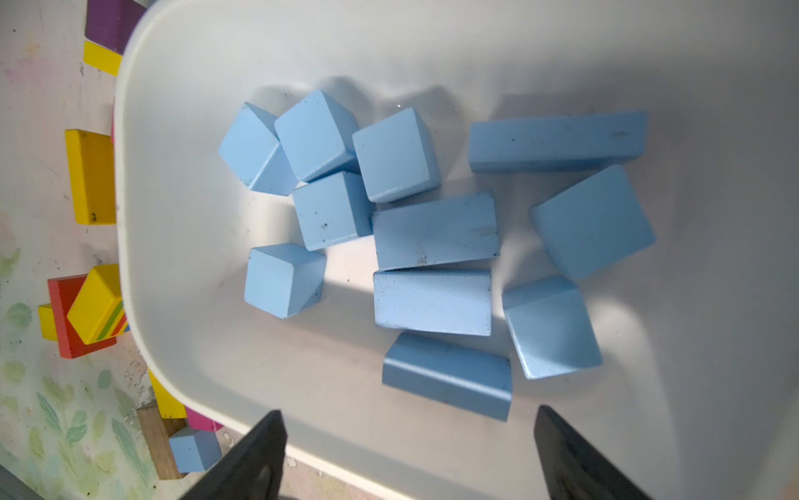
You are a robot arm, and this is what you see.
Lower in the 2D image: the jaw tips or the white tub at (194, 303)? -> the jaw tips
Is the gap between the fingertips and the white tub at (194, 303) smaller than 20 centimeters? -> yes
